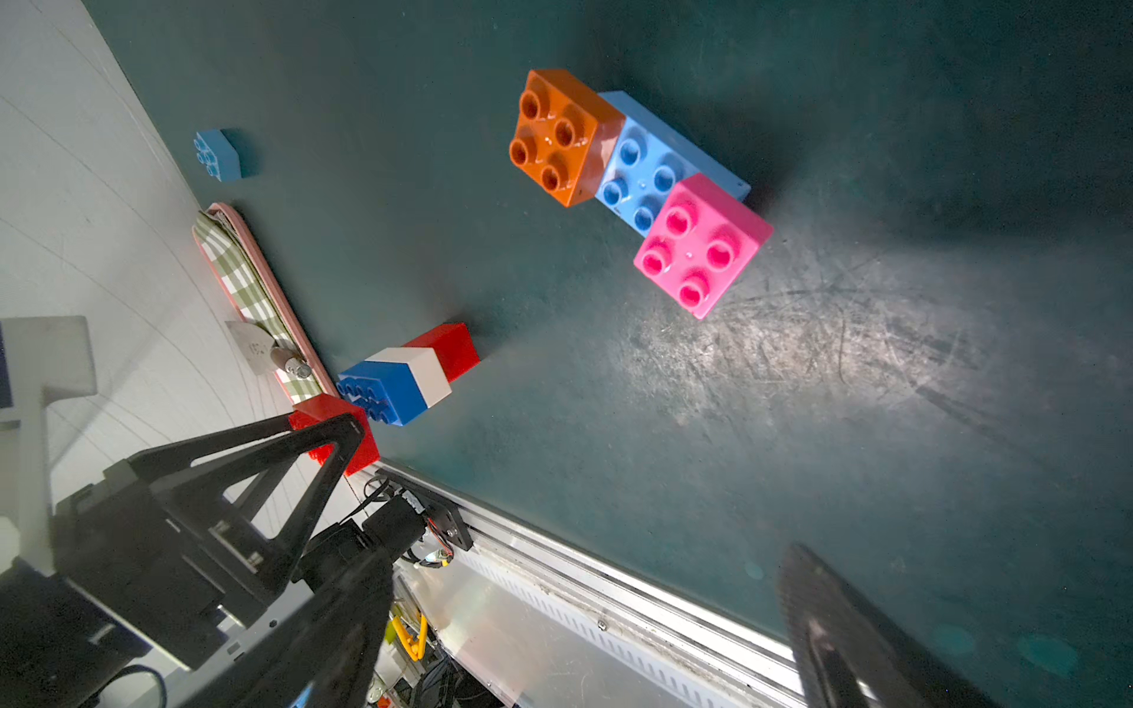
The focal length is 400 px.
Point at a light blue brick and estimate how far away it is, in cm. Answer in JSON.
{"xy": [650, 165], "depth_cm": 14.7}
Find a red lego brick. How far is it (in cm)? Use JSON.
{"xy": [361, 451], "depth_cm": 23.9}
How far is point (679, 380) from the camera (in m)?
0.204
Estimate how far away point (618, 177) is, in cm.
15.6
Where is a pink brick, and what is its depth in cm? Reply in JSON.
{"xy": [703, 245], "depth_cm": 12.8}
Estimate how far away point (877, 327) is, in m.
0.143
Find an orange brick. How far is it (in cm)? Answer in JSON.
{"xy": [556, 134], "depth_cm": 13.7}
